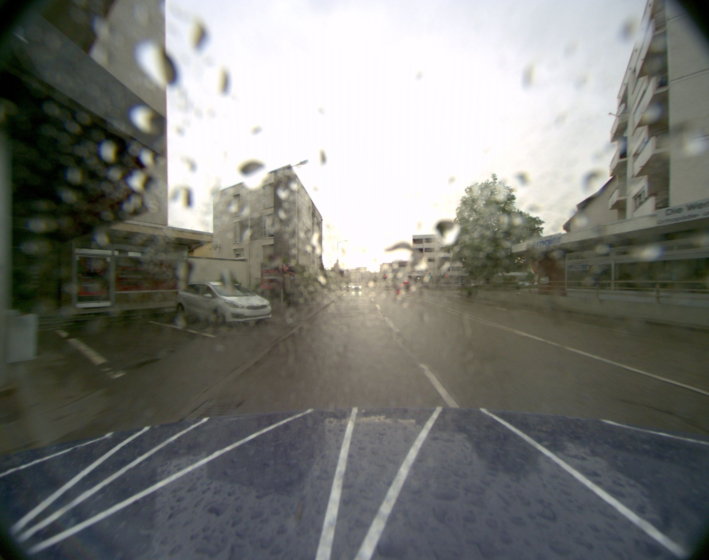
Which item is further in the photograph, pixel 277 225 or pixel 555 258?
pixel 277 225

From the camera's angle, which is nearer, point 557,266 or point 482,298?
point 557,266

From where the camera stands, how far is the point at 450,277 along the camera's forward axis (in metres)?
62.3

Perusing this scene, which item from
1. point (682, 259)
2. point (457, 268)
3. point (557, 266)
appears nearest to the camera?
point (682, 259)

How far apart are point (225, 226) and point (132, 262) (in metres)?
17.7

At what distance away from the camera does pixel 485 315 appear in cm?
1133

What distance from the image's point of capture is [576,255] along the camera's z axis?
49.2 feet

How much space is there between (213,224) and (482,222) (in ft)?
108

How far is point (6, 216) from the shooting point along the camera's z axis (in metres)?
5.78

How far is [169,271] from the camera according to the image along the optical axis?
1246 centimetres

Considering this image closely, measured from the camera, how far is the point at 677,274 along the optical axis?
1087cm

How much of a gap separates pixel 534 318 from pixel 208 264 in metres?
23.9

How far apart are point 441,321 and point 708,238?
10222 mm

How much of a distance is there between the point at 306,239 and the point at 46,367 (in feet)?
79.7

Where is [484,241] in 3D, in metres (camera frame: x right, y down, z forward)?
(14.57, -4.65, 28.15)

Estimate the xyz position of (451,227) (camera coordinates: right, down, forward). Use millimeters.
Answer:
(12612, -7320, 32799)

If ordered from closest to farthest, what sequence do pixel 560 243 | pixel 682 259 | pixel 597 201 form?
pixel 682 259 → pixel 560 243 → pixel 597 201

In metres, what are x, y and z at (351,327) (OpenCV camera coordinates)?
(-0.15, 1.60, 8.97)

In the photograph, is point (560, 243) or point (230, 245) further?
point (230, 245)

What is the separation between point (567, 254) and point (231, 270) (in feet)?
87.1

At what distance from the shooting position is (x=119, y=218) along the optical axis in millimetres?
3826

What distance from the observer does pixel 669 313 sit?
358 inches

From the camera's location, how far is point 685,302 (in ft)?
32.7
